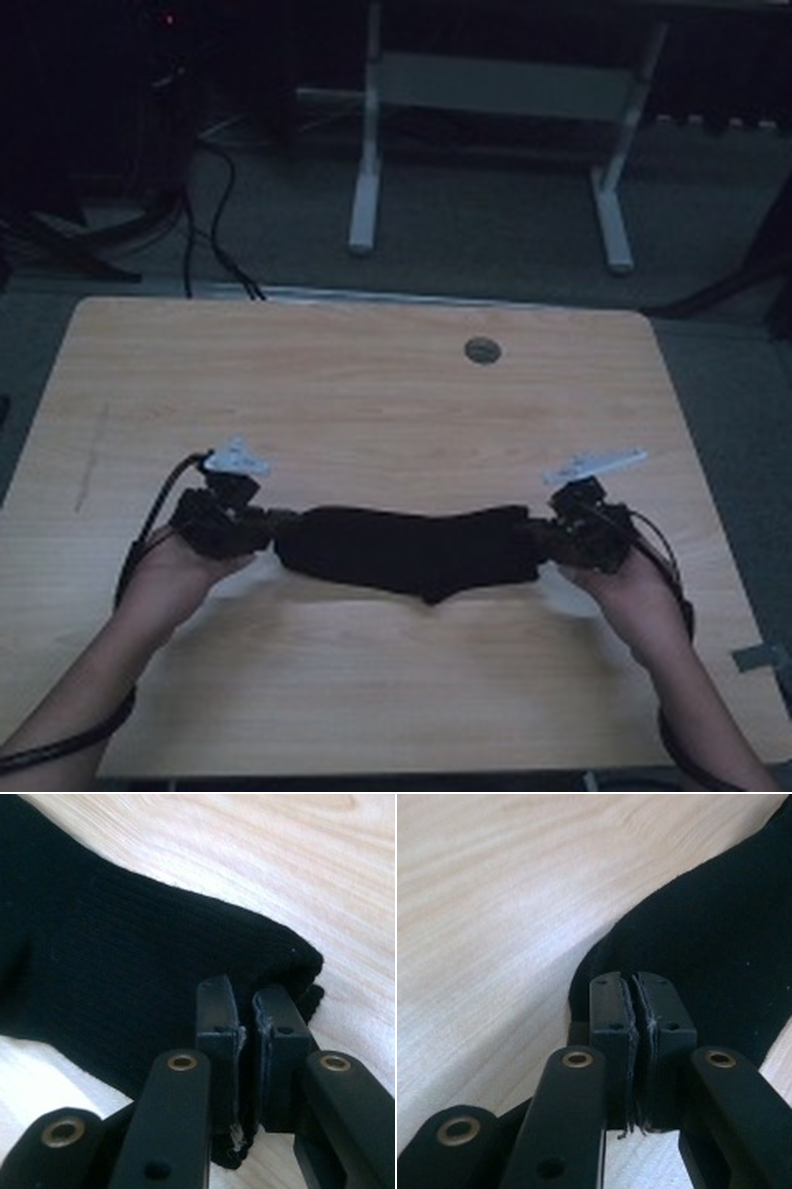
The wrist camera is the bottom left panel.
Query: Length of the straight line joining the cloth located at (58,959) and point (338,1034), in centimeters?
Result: 11.7
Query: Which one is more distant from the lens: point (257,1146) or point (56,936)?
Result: point (56,936)
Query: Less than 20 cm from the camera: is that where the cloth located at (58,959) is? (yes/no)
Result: Yes
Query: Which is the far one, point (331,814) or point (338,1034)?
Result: point (331,814)
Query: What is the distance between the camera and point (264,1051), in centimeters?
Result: 7.8
